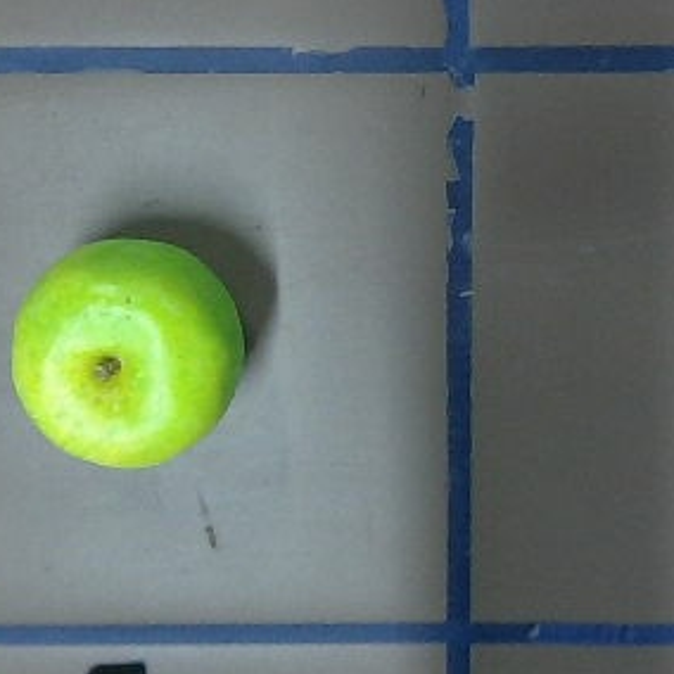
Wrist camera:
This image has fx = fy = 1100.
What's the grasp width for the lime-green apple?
Approximately 7.9 centimeters
